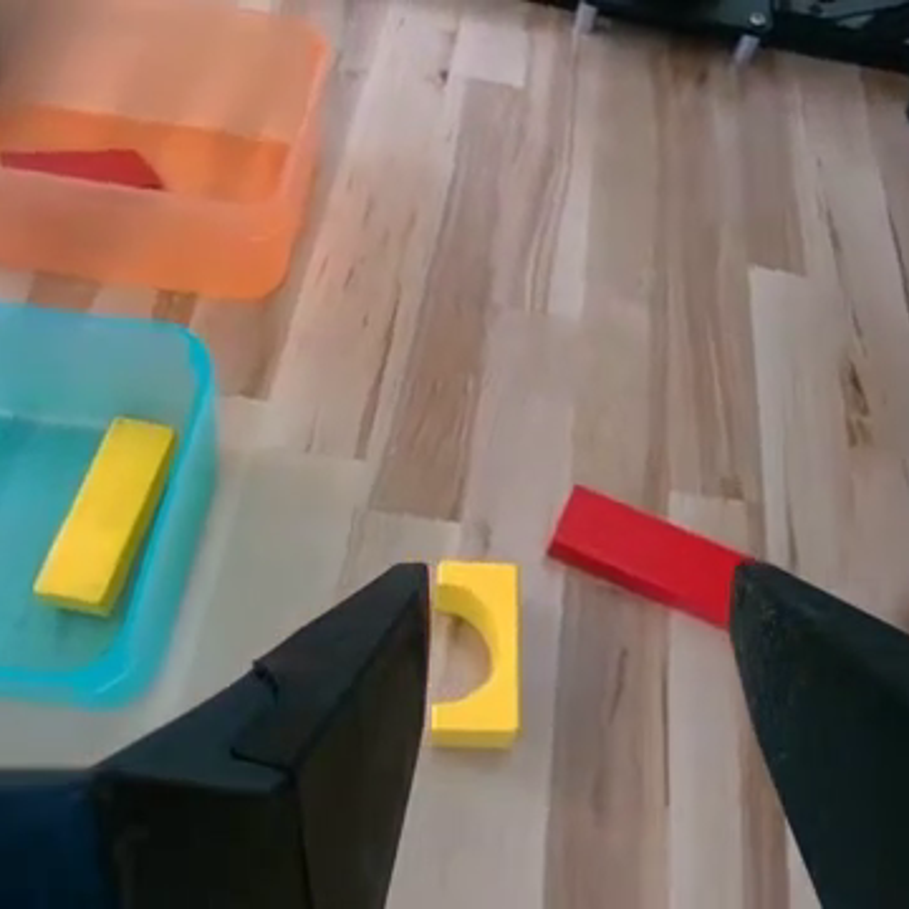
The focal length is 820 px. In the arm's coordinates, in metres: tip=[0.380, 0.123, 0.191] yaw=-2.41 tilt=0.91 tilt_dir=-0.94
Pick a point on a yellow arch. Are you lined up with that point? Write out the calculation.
Yellow arch: pixel (501, 650)
Going straight down, the gripper lands at: (479, 825)
Error right in the image ≈ 0.004 m
Error up in the image ≈ 0.054 m
Image right, in the arm's axes = (cos(yaw), sin(yaw)) = (cos(-2.41), sin(-2.41)) = (-0.744, -0.668)
Image up, in the arm's axes = (-sin(yaw), cos(yaw)) = (0.668, -0.744)
Move = error right · image right + error up · image up = 0.004 · (-0.744, -0.668) + 0.054 · (0.668, -0.744) = (0.033, -0.043) m
Goal = tip + move = (0.380, 0.123) + (0.033, -0.043) = (0.413, 0.080) m
Length of the move = √(0.033² + (-0.043)²) = 0.054 m
Lined up (within 0.02 m)? 0.054 ≥ 0.02, so no
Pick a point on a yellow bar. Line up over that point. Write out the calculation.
Yellow bar: pixel (107, 513)
Going straight down, the gripper lands at: (479, 825)
Error right in the image ≈ -0.141 m
Error up in the image ≈ 0.100 m
Image right, in the arm's axes = (cos(yaw), sin(yaw)) = (cos(-2.41), sin(-2.41)) = (-0.744, -0.668)
Image up, in the arm's axes = (-sin(yaw), cos(yaw)) = (0.668, -0.744)
Move = error right · image right + error up · image up = -0.141 · (-0.744, -0.668) + 0.100 · (0.668, -0.744) = (0.172, 0.020) m
Goal = tip + move = (0.380, 0.123) + (0.172, 0.020) = (0.552, 0.143) m
Length of the move = √(0.172² + 0.020²) = 0.173 m
Lined up before moving (within 0.02 m)? 0.173 ≥ 0.02, so no
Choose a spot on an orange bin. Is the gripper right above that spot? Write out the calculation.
Orange bin: pixel (220, 241)
Going straight down, the gripper lands at: (479, 825)
Error right in the image ≈ -0.116 m
Error up in the image ≈ 0.216 m
Image right, in the arm's axes = (cos(yaw), sin(yaw)) = (cos(-2.41), sin(-2.41)) = (-0.744, -0.668)
Image up, in the arm's axes = (-sin(yaw), cos(yaw)) = (0.668, -0.744)
Move = error right · image right + error up · image up = -0.116 · (-0.744, -0.668) + 0.216 · (0.668, -0.744) = (0.231, -0.083) m
Goal = tip + move = (0.380, 0.123) + (0.231, -0.083) = (0.611, 0.040) m
Length of the move = √(0.231² + (-0.083)²) = 0.245 m
Lined up (within 0.02 m)? 0.245 ≥ 0.02, so no
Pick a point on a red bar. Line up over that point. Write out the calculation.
Red bar: pixel (647, 554)
Going straight down, the gripper lands at: (479, 825)
Error right in the image ≈ 0.063 m
Error up in the image ≈ 0.099 m
Image right, in the arm's axes = (cos(yaw), sin(yaw)) = (cos(-2.41), sin(-2.41)) = (-0.744, -0.668)
Image up, in the arm's axes = (-sin(yaw), cos(yaw)) = (0.668, -0.744)
Move = error right · image right + error up · image up = 0.063 · (-0.744, -0.668) + 0.099 · (0.668, -0.744) = (0.019, -0.116) m
Goal = tip + move = (0.380, 0.123) + (0.019, -0.116) = (0.399, 0.007) m
Length of the move = √(0.019² + (-0.116)²) = 0.118 m
Lined up before moving (within 0.02 m)? 0.118 ≥ 0.02, so no
